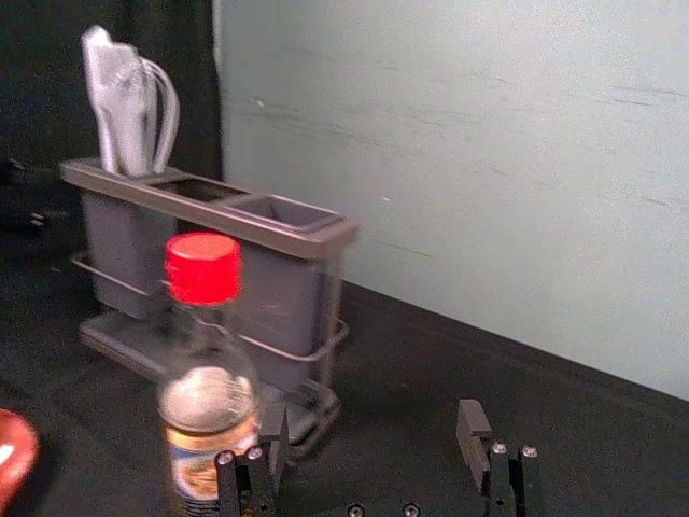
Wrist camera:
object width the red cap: 31mm
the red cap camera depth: 172mm
